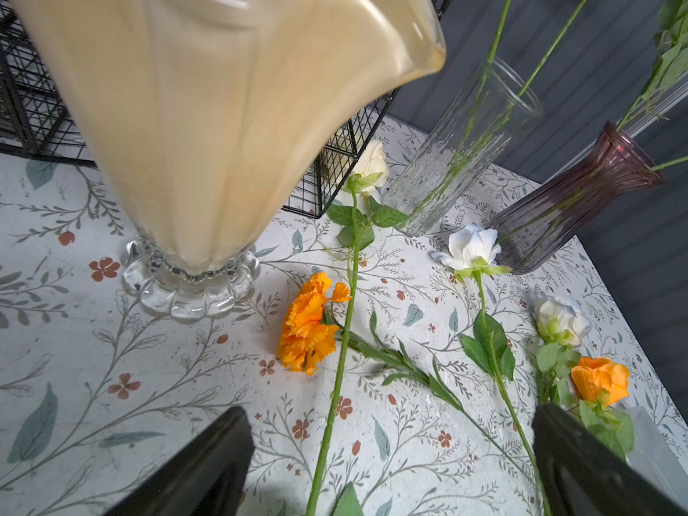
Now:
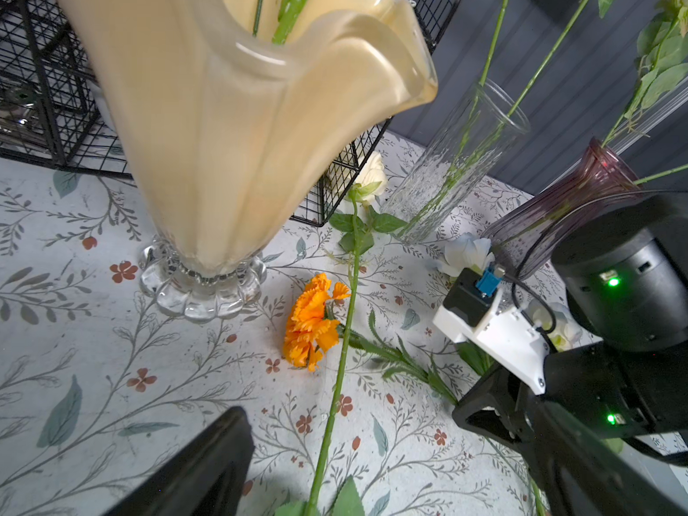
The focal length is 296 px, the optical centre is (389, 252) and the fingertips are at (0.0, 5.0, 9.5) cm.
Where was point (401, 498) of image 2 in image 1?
[404, 505]
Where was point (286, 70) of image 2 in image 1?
[254, 15]
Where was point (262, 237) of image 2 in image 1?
[252, 228]
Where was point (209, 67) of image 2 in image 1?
[153, 16]
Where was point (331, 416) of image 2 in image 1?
[329, 420]
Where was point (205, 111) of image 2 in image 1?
[160, 79]
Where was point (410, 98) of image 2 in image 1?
[414, 68]
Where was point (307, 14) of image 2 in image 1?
out of view
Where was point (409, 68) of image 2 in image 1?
[411, 27]
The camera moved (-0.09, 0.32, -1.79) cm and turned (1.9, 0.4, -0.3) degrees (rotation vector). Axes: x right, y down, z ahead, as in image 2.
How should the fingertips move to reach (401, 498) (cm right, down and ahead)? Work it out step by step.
In image 1: (404, 505)
Lens distortion: small
Corrected for the turn = (404, 505) rotated by (-1.9, -0.4, 0.3) degrees = (401, 522)
Disparity in y = 522 - 498 = 24 px
Pixels from centre = 522 - 252 = 270 px
Depth = (focal length * move down - pixels from centre * move ahead) / disparity = (296 * 0.32 - 270 * (-1.79)) / 24 = (94.72 - (-483.3)) / 24 = 578.02 / 24 = 24.1 cm
Right of the camera: about 1.0 cm
Down from the camera: about 18.9 cm
Offset = (right, down, depth) - fingertips = (1.0, 18.9, 24.1) - (0.0, 5.0, 9.5) = (1.0, 13.9, 14.6) cm
Between the fingers? no
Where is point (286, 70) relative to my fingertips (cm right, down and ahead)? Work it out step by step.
In image 1: (254, 15)
Lens distortion: small
Corrected for the turn = (254, 15) rotated by (-1.9, -0.4, 0.3) degrees = (256, 29)
Disparity in y = 29 - 70 = -41 px
Pixels from centre = 29 - 252 = -223 px
Depth = (focal length * move down - pixels from centre * move ahead) / disparity = (296 * 0.32 - (-223) * (-1.79)) / (-41) = (94.72 - 399.17) / (-41) = -304.45 / (-41) = 7.4 cm
Right of the camera: about -2.6 cm
Down from the camera: about -4.3 cm
Offset = (right, down, depth) - fingertips = (-2.6, -4.3, 7.4) - (0.0, 5.0, 9.5) = (-2.6, -9.3, -2.1) cm
Between the fingers? no
